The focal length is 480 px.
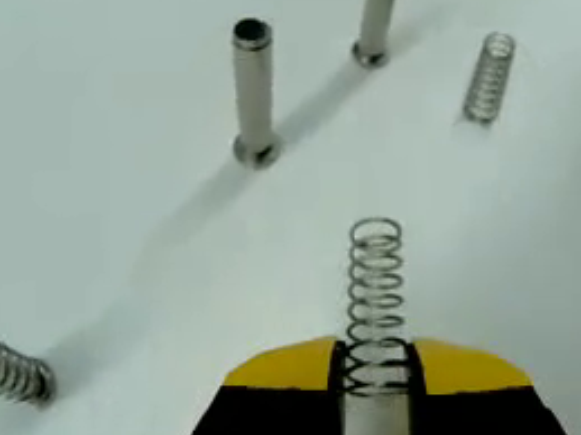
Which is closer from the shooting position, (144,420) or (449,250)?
(144,420)

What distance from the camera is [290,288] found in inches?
6.03

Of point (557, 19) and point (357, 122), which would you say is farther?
point (557, 19)

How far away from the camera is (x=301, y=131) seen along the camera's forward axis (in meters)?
0.18

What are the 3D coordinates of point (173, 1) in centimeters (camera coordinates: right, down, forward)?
(-6.3, -10.6, 21.9)

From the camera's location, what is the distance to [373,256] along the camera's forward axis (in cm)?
15.8

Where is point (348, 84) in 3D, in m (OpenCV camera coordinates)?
(0.025, -0.057, 0.196)

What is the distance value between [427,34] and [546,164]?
8.9 centimetres

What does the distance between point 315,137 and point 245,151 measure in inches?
1.14

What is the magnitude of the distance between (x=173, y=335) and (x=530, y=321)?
0.384 ft

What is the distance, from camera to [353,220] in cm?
16.5

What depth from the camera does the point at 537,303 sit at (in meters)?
0.15

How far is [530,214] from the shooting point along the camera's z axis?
0.17 meters

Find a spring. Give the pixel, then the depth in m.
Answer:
[371,272], 0.155 m

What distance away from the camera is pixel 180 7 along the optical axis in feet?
0.71

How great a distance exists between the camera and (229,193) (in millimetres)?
169

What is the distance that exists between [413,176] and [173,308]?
99 millimetres

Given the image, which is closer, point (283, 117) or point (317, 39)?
point (283, 117)
